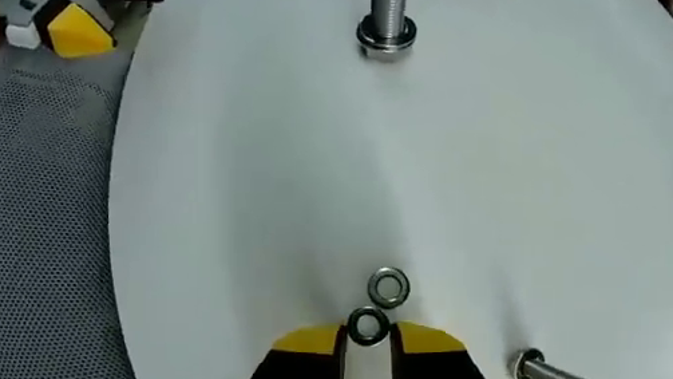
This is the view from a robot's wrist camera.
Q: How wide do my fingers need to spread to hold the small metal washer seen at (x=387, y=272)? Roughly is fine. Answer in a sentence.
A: I'd say 20 millimeters.
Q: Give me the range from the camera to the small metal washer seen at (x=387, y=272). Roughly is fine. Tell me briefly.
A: Roughly 131 millimeters from the viewpoint.
